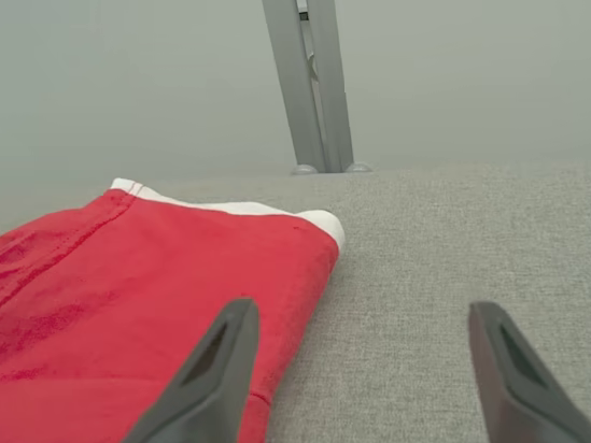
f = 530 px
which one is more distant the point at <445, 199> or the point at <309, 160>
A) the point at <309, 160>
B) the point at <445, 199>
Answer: A
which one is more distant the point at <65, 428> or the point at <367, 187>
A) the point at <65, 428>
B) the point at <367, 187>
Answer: B
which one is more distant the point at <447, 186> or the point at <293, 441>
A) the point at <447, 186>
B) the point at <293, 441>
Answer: A
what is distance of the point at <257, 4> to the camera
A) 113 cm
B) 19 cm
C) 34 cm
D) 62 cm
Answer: D
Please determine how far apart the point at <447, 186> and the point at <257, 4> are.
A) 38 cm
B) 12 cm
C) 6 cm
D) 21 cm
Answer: A
